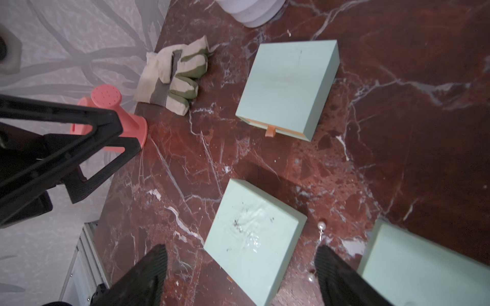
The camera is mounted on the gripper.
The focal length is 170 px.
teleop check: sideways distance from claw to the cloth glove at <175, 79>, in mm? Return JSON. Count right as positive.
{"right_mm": -138}

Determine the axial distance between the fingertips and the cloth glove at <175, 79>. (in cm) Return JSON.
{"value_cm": 32.7}

